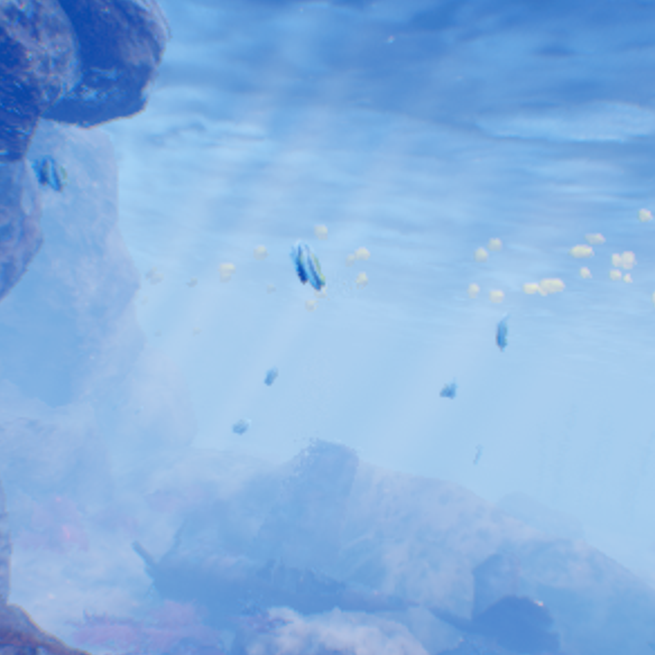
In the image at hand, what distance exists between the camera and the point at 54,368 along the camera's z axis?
1017 inches

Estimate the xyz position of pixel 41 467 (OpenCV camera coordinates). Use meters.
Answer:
(-9.21, 4.63, 23.14)

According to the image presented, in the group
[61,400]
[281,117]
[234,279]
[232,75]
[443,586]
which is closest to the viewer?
[443,586]

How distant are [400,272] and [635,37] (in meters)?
26.4

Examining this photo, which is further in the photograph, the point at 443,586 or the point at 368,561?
the point at 368,561

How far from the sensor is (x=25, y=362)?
2555cm

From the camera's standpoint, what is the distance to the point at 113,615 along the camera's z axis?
54.7 ft

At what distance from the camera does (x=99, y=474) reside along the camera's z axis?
2636cm

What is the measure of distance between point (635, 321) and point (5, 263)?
122ft

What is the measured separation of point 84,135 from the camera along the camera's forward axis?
2338 centimetres

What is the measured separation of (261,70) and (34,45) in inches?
373

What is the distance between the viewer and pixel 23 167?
1188cm

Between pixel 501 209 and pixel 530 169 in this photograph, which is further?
pixel 501 209

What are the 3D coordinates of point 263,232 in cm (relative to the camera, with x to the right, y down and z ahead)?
(-303, -440, 3545)

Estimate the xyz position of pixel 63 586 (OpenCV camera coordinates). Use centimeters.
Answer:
(-700, 696, 1871)

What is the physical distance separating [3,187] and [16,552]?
500 inches

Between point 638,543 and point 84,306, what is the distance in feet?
111

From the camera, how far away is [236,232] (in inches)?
1444

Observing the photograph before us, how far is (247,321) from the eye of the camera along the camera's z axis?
66548 mm

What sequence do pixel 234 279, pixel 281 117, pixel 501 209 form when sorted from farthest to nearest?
pixel 234 279 → pixel 501 209 → pixel 281 117

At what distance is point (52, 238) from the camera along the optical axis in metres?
23.6

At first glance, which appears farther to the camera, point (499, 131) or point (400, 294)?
point (400, 294)

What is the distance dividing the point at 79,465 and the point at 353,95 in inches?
609
